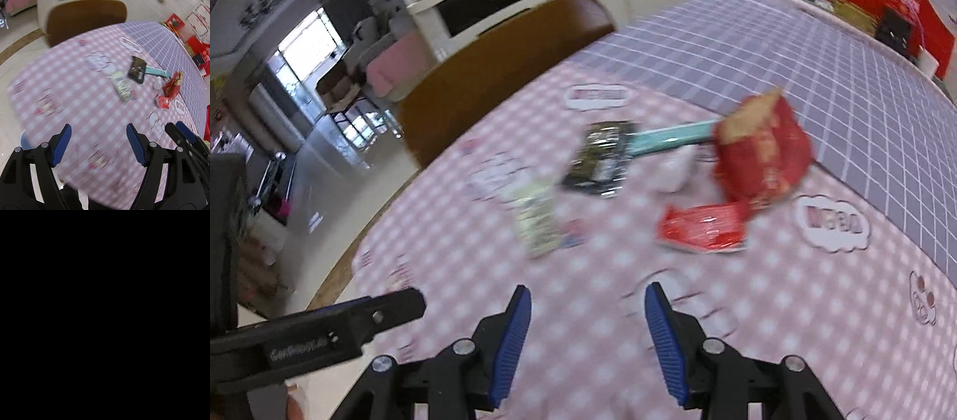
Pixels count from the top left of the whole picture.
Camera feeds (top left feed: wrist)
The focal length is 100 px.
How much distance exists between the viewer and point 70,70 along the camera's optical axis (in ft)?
0.63

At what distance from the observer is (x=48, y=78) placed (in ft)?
0.56

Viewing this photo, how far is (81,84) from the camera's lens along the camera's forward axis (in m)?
0.19

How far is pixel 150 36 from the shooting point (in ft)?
1.19

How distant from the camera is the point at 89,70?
20.7 centimetres

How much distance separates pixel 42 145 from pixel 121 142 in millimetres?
161

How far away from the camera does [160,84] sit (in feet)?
0.81

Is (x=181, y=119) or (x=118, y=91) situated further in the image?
(x=181, y=119)

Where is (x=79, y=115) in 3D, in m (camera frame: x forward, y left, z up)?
(0.180, 0.046, -0.019)

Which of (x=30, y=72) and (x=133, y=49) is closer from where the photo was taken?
(x=30, y=72)

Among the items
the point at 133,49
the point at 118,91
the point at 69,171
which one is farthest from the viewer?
the point at 133,49

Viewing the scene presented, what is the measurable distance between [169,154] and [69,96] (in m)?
0.18

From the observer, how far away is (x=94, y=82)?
0.20 m

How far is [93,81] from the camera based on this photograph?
0.20 meters

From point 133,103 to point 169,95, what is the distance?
14.2 centimetres

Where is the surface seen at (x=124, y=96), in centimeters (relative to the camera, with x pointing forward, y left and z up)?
(22.2, -4.4, 1.8)

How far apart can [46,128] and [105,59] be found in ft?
0.66
